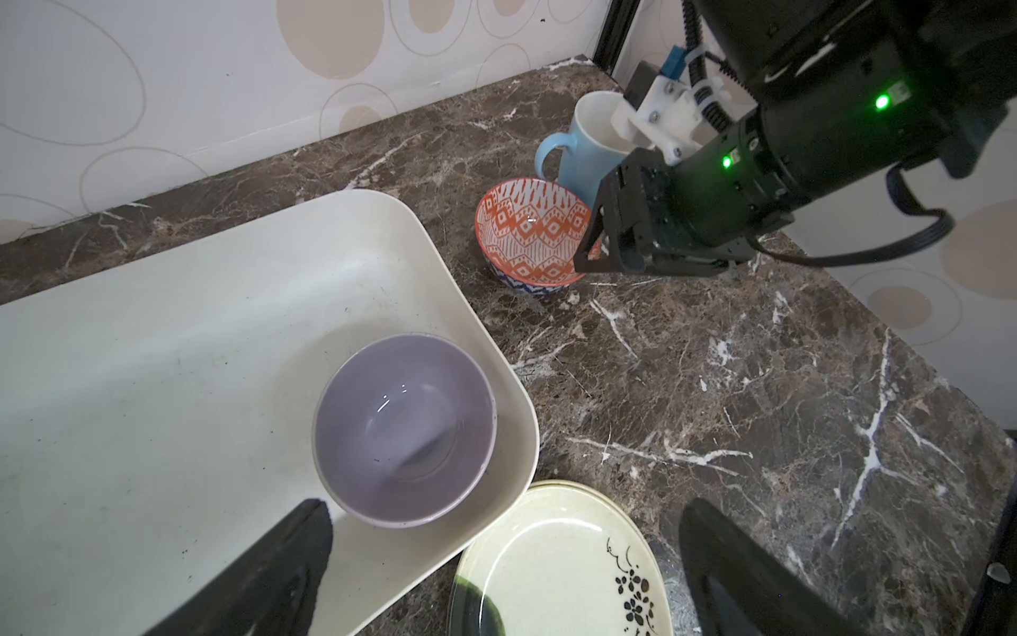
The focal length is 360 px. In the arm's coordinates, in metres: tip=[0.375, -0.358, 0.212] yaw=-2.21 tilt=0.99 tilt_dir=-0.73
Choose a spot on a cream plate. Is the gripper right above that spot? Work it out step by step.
Cream plate: pixel (559, 571)
Going straight down, the gripper lands at: (471, 530)
Gap right in the picture ≈ 0.068 m
Gap up in the picture ≈ -0.024 m
Picture right, in the arm's axes = (cos(yaw), sin(yaw)) = (cos(-2.21), sin(-2.21)) = (-0.597, -0.803)
Picture up, in the arm's axes = (-sin(yaw), cos(yaw)) = (0.803, -0.597)
Move = gap right × picture right + gap up × picture up = 0.068 × (-0.597, -0.803) + (-0.024) × (0.803, -0.597) = (-0.060, -0.040) m
Goal = tip + move = (0.375, -0.358) + (-0.060, -0.040) = (0.315, -0.398) m
Length of the move = √((-0.060)² + (-0.040)²) = 0.072 m
Lined up (within 0.02 m)? 0.072 ≥ 0.02, so no
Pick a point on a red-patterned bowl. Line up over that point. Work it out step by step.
Red-patterned bowl: pixel (531, 217)
Going straight down, the gripper lands at: (471, 530)
Gap right in the picture ≈ 0.055 m
Gap up in the picture ≈ 0.269 m
Picture right, in the arm's axes = (cos(yaw), sin(yaw)) = (cos(-2.21), sin(-2.21)) = (-0.597, -0.803)
Picture up, in the arm's axes = (-sin(yaw), cos(yaw)) = (0.803, -0.597)
Move = gap right × picture right + gap up × picture up = 0.055 × (-0.597, -0.803) + 0.269 × (0.803, -0.597) = (0.183, -0.205) m
Goal = tip + move = (0.375, -0.358) + (0.183, -0.205) = (0.558, -0.563) m
Length of the move = √(0.183² + (-0.205)²) = 0.275 m
Already lined up (within 0.02 m)? 0.275 ≥ 0.02, so no
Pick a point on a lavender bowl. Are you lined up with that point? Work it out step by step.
Lavender bowl: pixel (408, 416)
Going straight down, the gripper lands at: (471, 530)
Gap right in the picture ≈ -0.049 m
Gap up in the picture ≈ 0.074 m
Picture right, in the arm's axes = (cos(yaw), sin(yaw)) = (cos(-2.21), sin(-2.21)) = (-0.597, -0.803)
Picture up, in the arm's axes = (-sin(yaw), cos(yaw)) = (0.803, -0.597)
Move = gap right × picture right + gap up × picture up = -0.049 × (-0.597, -0.803) + 0.074 × (0.803, -0.597) = (0.089, -0.005) m
Goal = tip + move = (0.375, -0.358) + (0.089, -0.005) = (0.464, -0.363) m
Length of the move = √(0.089² + (-0.005)²) = 0.089 m
Lined up (within 0.02 m)? 0.089 ≥ 0.02, so no
